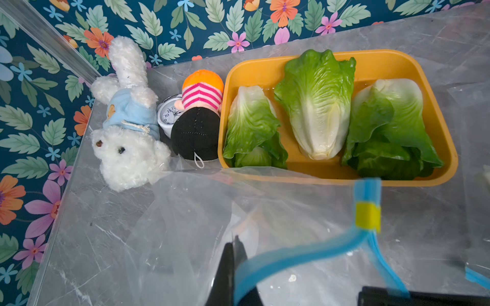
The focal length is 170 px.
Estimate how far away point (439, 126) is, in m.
0.260
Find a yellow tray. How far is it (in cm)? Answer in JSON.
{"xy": [397, 63], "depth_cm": 32.4}
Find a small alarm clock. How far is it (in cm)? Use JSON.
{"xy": [169, 116], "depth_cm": 39.3}
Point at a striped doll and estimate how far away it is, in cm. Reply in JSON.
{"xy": [198, 124], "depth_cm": 30.9}
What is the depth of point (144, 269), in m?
0.314
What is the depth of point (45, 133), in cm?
43.4
